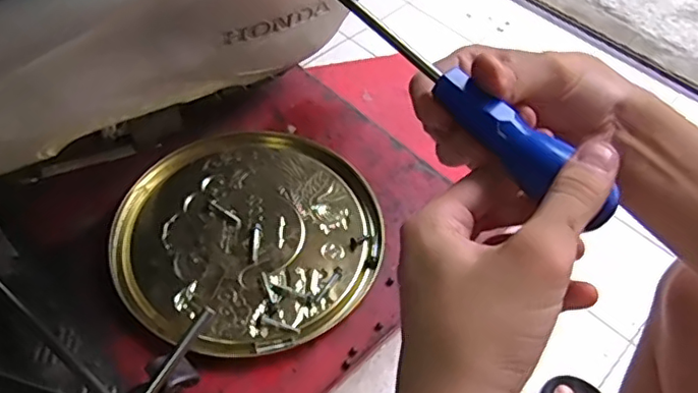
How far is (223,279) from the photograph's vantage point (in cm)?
56.5

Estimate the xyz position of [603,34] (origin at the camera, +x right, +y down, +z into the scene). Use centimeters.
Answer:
(60.7, -38.6, 141.3)

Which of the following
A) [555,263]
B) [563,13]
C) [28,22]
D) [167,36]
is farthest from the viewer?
[563,13]

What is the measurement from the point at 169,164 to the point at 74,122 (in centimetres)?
30.7

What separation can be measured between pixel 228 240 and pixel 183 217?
0.179ft

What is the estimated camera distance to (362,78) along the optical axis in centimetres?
110.1

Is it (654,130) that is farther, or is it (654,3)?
(654,3)

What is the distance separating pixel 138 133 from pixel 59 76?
0.486 ft

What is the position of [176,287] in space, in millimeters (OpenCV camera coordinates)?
(-163, 86, 560)

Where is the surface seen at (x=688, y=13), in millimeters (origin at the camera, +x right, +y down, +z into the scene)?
(874, -471, 1530)

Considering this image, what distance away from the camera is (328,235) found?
0.603 meters

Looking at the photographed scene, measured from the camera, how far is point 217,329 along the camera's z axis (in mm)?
534

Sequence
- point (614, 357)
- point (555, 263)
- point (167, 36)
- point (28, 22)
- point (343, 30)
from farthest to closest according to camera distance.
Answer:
point (343, 30), point (614, 357), point (167, 36), point (28, 22), point (555, 263)

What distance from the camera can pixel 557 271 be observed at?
197mm

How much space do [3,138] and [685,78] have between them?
1.408 metres

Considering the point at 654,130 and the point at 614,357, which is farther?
the point at 614,357

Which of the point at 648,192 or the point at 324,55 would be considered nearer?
the point at 648,192

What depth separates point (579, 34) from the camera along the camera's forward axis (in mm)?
1377

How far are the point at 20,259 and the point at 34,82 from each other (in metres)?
0.316

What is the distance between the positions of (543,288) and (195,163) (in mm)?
514

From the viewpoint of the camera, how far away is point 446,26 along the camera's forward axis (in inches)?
54.09

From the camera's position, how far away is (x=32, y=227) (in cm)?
59.4

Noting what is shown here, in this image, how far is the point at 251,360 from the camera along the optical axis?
1.704ft
